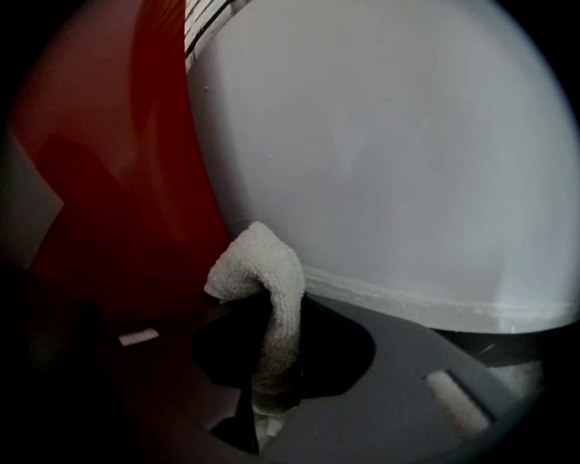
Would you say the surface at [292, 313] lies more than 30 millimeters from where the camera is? Yes
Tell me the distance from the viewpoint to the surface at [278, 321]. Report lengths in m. About 0.078 meters
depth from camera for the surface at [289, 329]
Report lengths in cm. About 7.7 centimeters
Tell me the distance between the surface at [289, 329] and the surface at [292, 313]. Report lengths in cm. About 1.1 centimeters
